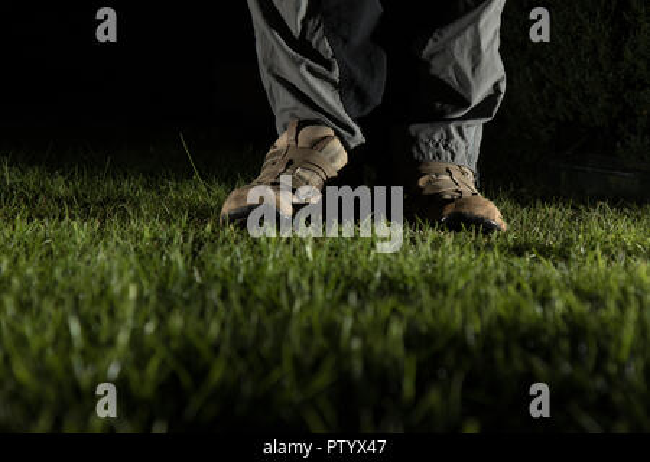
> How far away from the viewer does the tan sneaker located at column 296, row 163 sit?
approximately 147.0 cm
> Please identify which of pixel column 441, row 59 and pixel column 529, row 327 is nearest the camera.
pixel column 529, row 327
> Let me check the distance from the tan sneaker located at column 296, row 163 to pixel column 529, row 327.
approximately 54.4 cm
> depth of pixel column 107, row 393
approximately 92.5 cm
